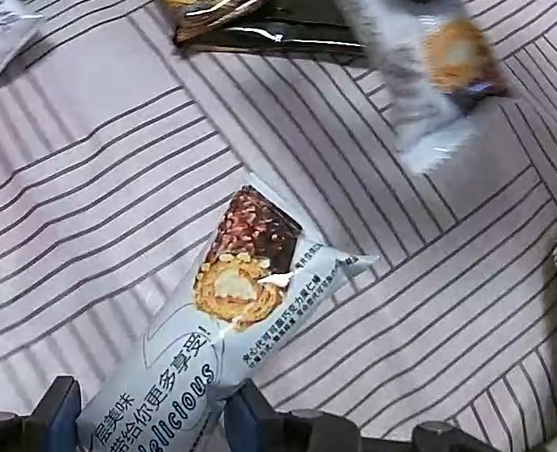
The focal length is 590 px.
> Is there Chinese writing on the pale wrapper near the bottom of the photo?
Yes, Chinese characters are printed on the pale wrapper.
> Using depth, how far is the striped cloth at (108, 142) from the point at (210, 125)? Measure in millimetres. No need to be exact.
48mm
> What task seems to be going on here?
Picking up a wrapped snack
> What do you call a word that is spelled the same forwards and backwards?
A word spelled the same forwards and backwards is called a palindrome.
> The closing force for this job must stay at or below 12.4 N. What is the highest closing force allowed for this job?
The highest closing force allowed is 12.4 N.
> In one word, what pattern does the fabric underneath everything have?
Stripes
